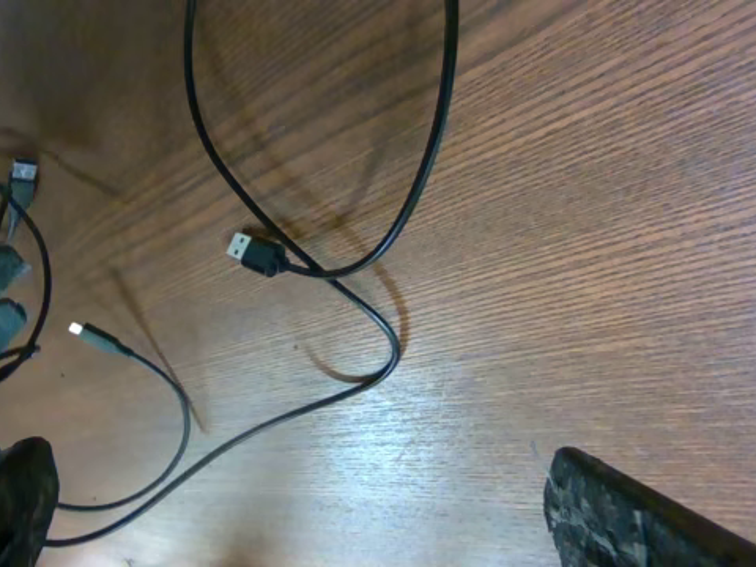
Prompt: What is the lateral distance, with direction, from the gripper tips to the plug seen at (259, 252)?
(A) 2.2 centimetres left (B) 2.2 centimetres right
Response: A

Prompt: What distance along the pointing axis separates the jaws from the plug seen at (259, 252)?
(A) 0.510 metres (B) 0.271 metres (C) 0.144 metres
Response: C

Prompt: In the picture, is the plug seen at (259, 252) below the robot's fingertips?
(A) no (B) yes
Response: A

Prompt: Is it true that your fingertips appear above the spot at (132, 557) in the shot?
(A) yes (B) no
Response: A

